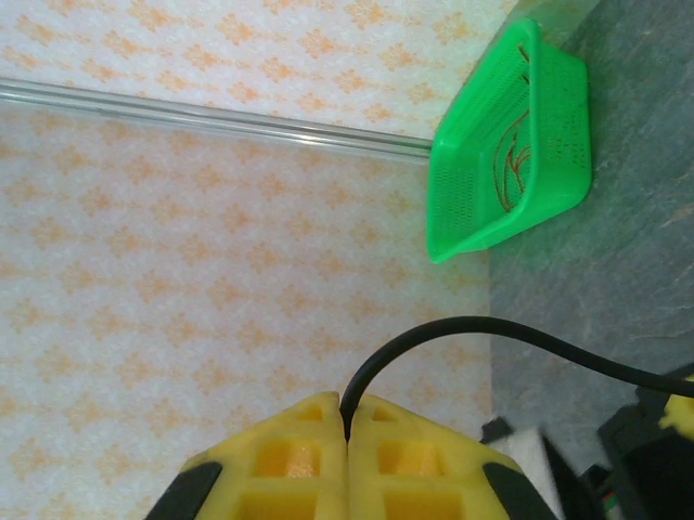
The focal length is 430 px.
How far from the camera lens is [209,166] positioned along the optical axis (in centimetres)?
80.3

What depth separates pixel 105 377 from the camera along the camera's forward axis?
0.684 metres

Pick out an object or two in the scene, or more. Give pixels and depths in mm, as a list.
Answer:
- green basket (466, 195): 816 mm

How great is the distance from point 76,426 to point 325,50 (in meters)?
0.705

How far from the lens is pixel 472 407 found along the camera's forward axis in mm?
756

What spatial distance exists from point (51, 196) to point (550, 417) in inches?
34.23

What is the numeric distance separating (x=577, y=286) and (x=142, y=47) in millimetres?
722

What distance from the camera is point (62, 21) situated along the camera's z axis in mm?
626

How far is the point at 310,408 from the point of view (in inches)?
3.22

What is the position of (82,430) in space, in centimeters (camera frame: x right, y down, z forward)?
(-42.2, 27.4, 66.0)

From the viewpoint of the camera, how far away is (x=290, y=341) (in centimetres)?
73.9

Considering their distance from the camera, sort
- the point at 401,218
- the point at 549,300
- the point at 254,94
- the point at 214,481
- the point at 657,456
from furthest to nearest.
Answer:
1. the point at 401,218
2. the point at 254,94
3. the point at 549,300
4. the point at 657,456
5. the point at 214,481

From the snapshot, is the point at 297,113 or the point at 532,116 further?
the point at 297,113

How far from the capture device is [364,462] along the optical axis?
0.064 m

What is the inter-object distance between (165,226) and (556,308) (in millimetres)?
650

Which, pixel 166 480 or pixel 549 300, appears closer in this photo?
pixel 549 300

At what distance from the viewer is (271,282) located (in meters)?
0.763

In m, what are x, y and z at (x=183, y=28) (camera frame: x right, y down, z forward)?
(-0.249, -0.339, 0.624)
